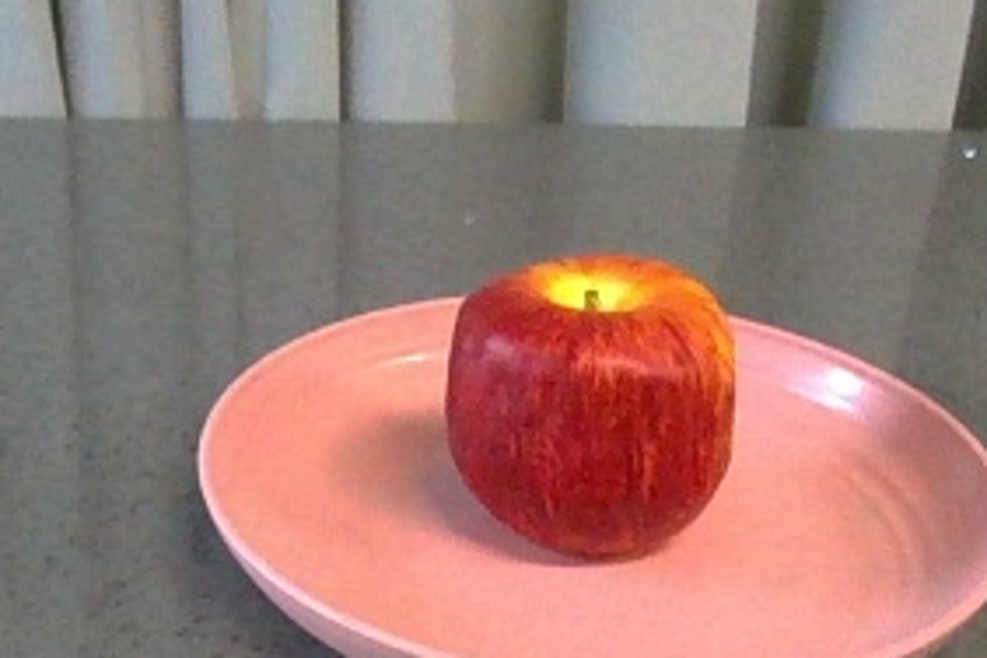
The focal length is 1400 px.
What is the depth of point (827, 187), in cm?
63.8
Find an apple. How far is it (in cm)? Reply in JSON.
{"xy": [589, 407], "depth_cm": 30.8}
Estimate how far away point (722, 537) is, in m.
0.354
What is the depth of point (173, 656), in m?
0.315
